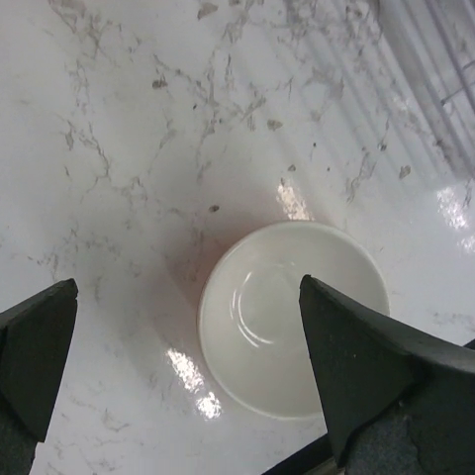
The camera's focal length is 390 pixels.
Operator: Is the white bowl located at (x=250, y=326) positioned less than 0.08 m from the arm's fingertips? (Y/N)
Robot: N.
